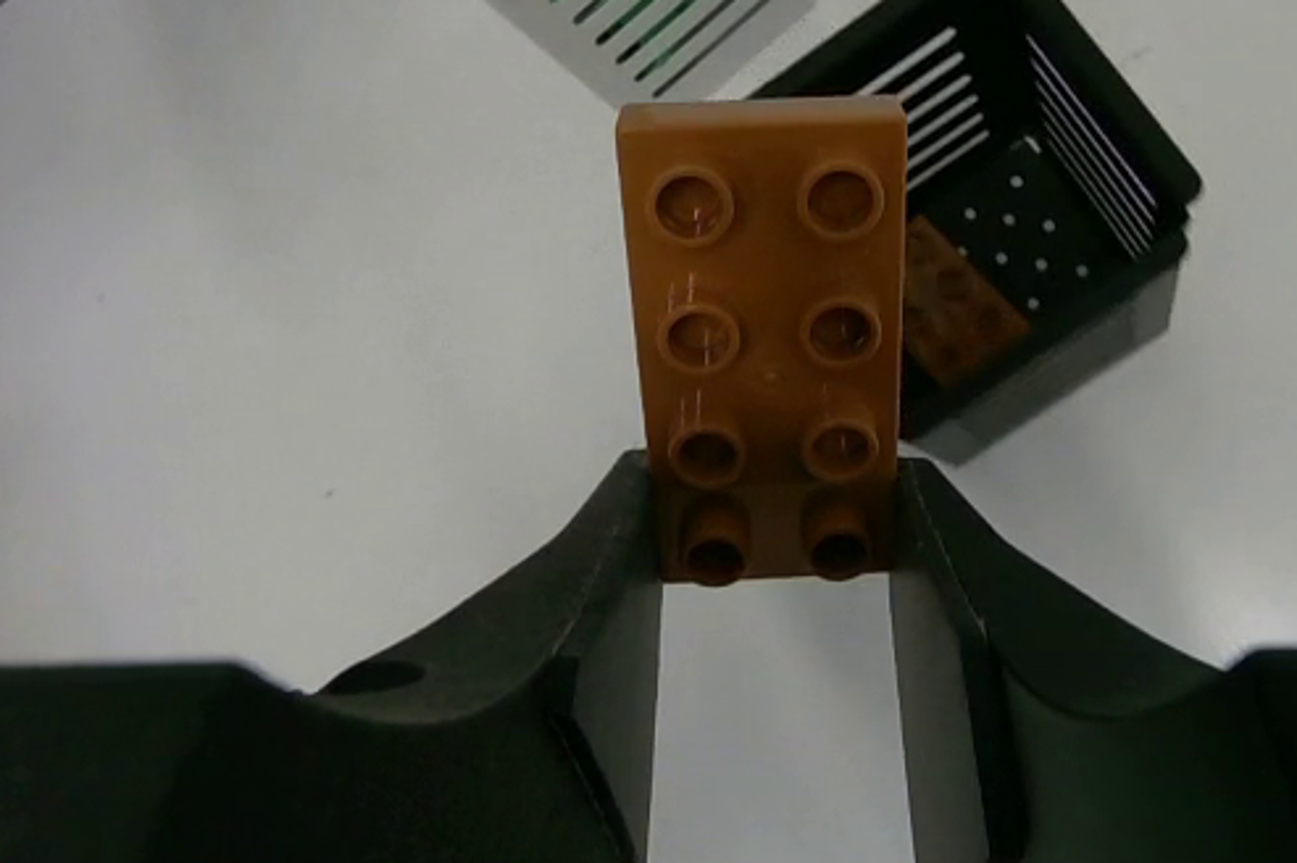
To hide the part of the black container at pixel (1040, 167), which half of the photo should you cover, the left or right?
right

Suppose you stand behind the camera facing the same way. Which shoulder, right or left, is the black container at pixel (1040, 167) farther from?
left

